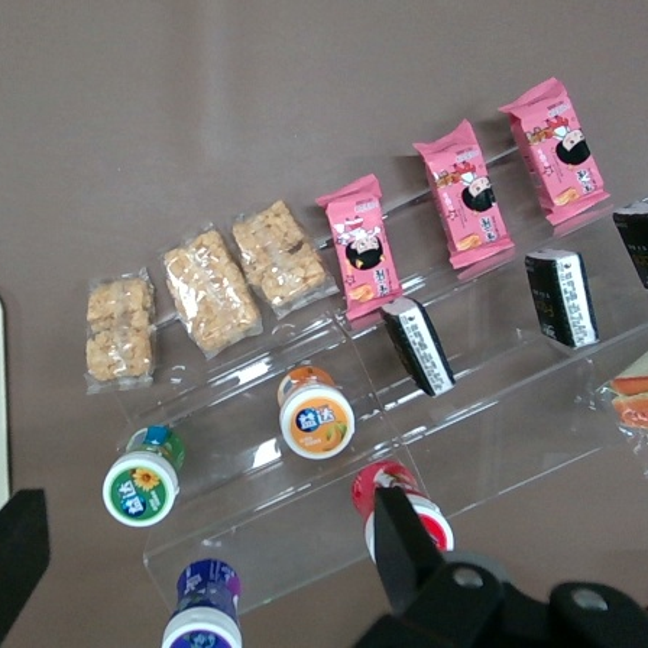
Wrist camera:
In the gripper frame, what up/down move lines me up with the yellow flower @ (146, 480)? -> 11.4 centimetres down
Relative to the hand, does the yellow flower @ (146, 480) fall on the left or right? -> left
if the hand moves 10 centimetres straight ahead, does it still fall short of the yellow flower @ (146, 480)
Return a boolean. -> True
